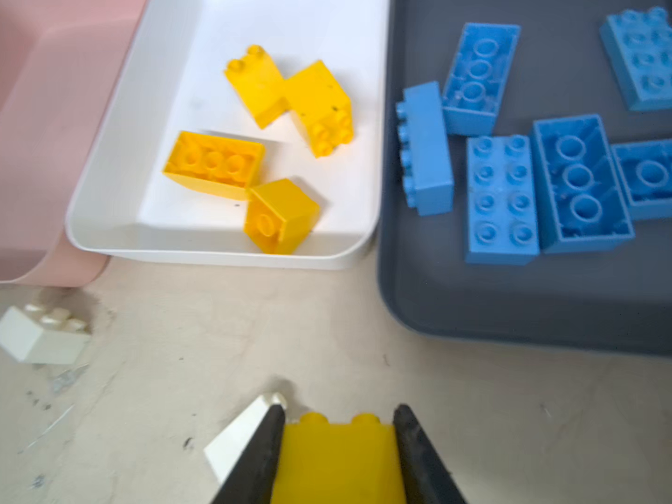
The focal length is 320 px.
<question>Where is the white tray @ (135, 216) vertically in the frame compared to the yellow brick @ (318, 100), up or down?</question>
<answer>Down.</answer>
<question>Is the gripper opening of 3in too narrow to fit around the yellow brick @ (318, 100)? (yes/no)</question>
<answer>No.</answer>
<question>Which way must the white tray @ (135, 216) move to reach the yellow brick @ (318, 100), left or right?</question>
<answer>Right.</answer>
